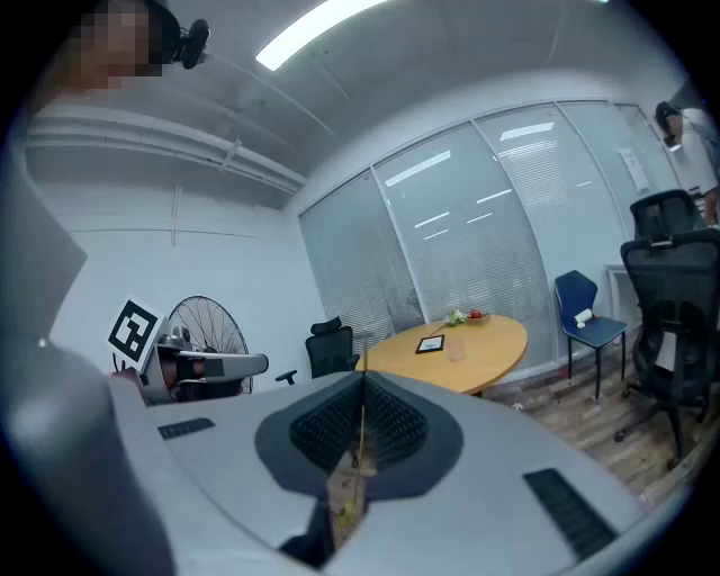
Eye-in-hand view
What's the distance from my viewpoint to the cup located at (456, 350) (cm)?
65.7
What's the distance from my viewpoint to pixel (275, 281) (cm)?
171.5
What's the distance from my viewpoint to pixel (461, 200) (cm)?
119.9
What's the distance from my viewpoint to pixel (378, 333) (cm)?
168.5
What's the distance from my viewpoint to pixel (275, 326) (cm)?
156.6
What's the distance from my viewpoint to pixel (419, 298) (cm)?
144.5
